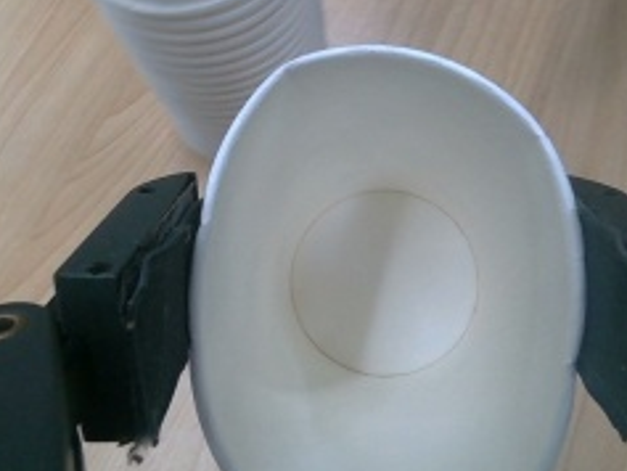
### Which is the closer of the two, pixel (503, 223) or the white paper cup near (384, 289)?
Pixel (503, 223).

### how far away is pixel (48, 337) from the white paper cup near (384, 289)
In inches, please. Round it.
3 in.

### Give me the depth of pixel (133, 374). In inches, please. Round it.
3 in.

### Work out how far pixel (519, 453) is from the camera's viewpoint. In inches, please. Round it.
3 in.

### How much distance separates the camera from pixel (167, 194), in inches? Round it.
4 in.

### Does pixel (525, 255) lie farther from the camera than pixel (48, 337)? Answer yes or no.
Yes.

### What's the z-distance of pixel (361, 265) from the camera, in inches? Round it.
5 in.

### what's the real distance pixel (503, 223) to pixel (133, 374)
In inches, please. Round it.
3 in.

